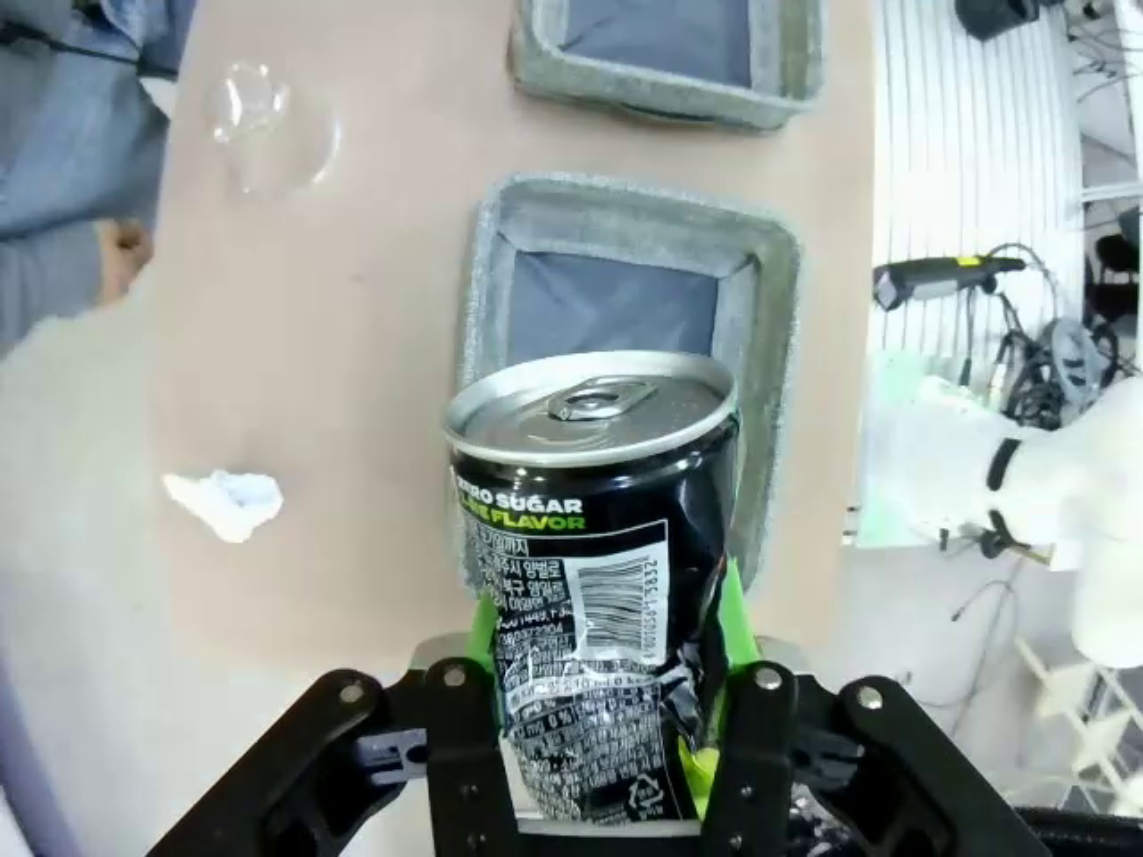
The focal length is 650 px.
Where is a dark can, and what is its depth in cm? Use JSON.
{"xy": [597, 463], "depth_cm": 9.7}
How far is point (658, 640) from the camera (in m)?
0.11
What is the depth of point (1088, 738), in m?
1.47
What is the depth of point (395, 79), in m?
0.42
